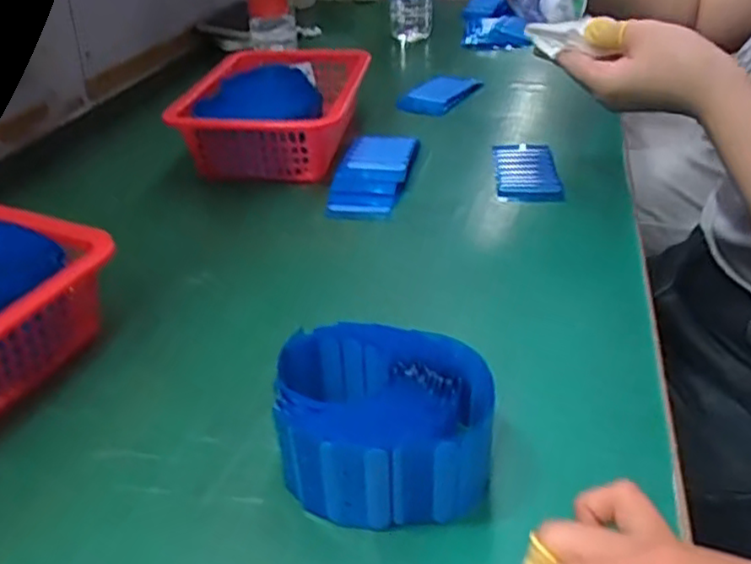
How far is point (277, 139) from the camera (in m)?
0.622
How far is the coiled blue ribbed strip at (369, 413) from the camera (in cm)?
31.0
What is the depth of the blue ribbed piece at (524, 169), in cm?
59.6
